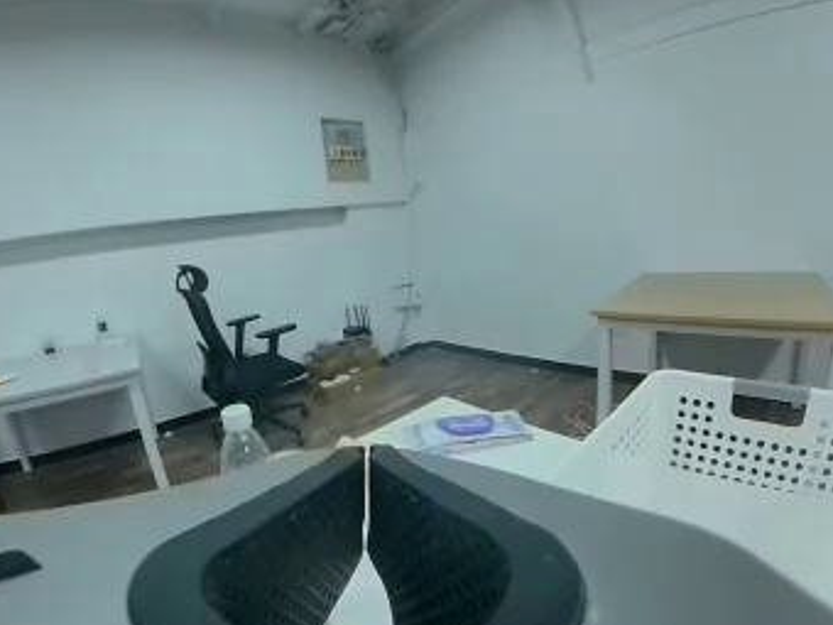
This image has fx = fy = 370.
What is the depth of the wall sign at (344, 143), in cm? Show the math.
True size ≈ 55.5 cm
Edge pixels: (342, 121), (349, 182)
Apparent size = √((349 - 342)² + (182 - 121)²) = 61 px
Distance = focal length × true size / apparent size = 370 × 55.5 / 61 = 336.6 cm
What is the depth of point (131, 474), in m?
1.790
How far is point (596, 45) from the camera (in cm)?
197.7
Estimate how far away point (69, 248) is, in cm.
200.8
